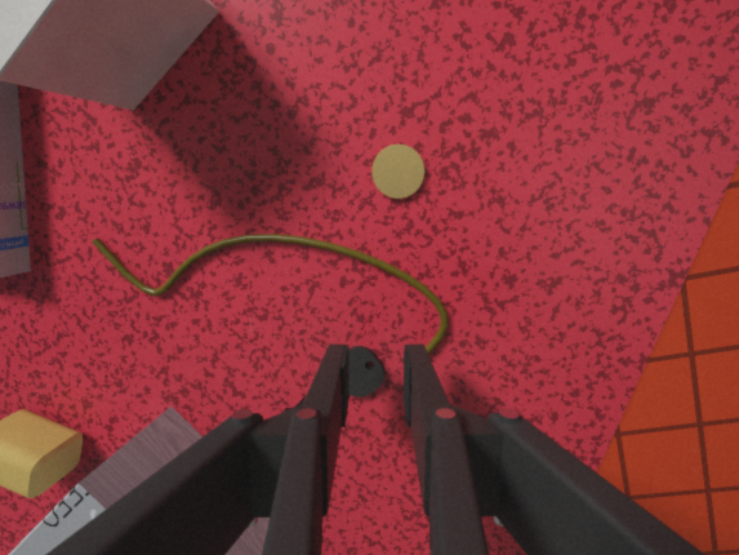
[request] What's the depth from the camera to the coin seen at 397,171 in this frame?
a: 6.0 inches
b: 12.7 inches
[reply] a
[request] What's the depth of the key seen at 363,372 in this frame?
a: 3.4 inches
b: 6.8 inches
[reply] b
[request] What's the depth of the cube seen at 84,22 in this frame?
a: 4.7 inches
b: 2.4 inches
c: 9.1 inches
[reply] a
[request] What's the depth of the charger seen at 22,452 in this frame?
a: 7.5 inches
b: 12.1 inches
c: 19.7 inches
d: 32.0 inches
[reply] a
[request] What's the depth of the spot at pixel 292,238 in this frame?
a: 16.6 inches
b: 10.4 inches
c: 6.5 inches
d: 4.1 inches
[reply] c
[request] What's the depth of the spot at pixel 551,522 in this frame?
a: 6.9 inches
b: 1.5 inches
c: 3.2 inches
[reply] c
